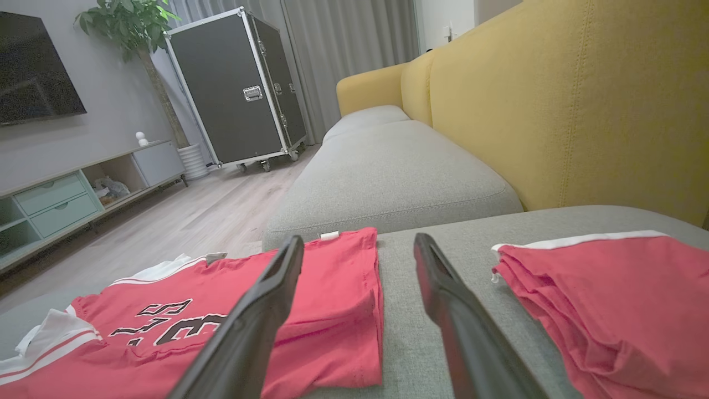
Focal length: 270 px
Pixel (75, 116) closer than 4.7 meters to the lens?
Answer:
yes
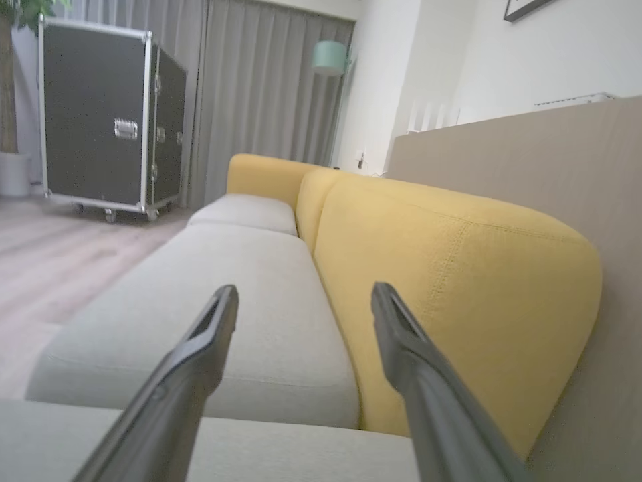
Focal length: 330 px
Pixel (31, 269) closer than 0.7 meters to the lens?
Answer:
no
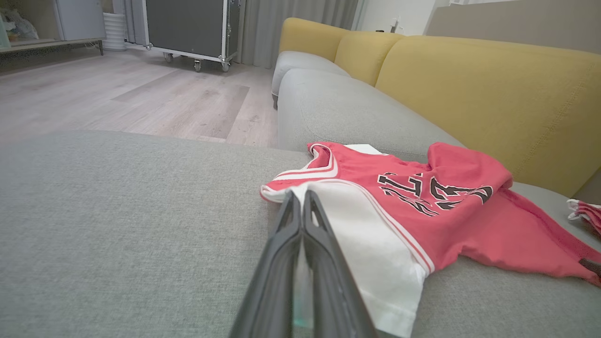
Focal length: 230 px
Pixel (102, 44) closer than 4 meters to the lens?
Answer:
yes
